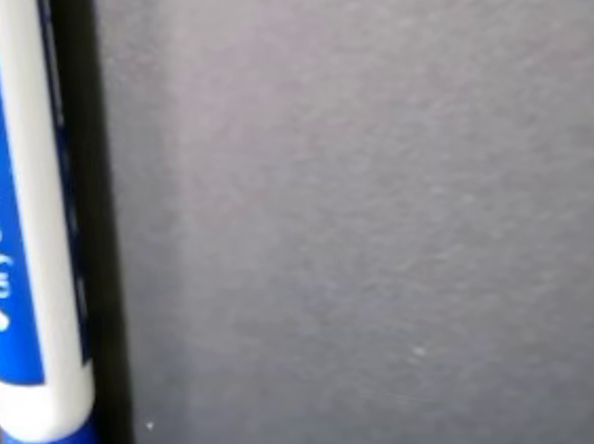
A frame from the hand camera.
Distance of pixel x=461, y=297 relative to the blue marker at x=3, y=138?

60mm

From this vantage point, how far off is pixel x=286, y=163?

89mm

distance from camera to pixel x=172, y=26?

91mm

